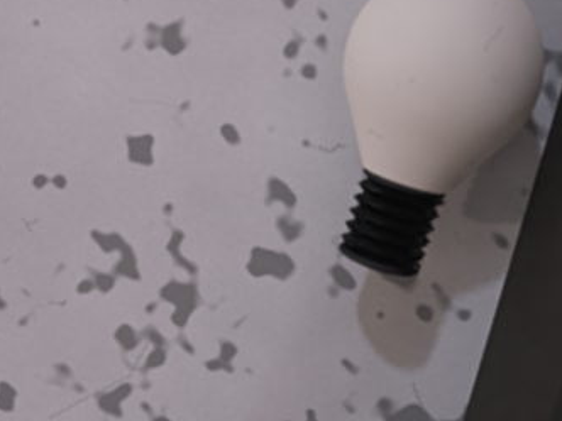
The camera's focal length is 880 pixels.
The distance between the lens and the spot at pixel (66, 41) is five inches.
The spot at pixel (82, 114) and the bulb @ (432, 100) sit about two inches from each other.
Weighing the spot at pixel (7, 27) against the spot at pixel (439, 154) for camera distance, the nearer is the spot at pixel (439, 154).
The camera sees the bulb @ (432, 100) at a depth of four inches.
